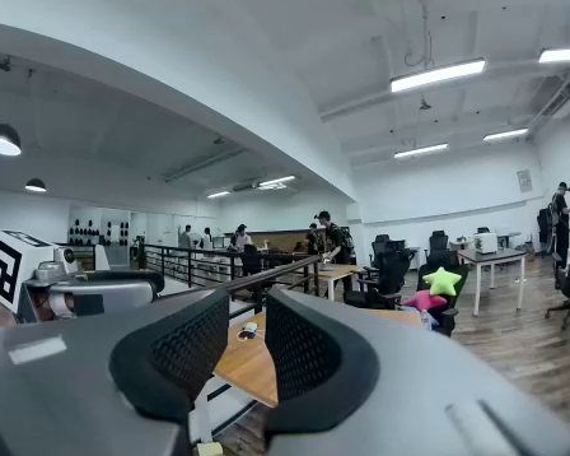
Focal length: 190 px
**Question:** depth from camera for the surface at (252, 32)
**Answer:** 1.531 metres

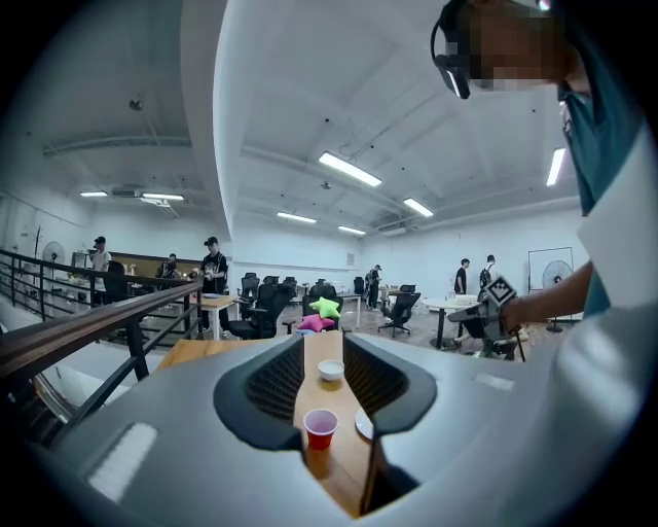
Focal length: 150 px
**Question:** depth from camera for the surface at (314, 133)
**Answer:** 2.350 metres

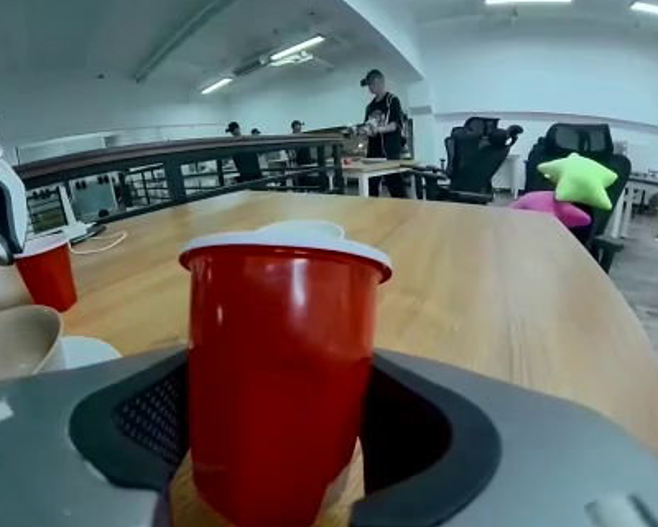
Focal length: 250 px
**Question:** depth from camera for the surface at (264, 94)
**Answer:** 5.362 metres

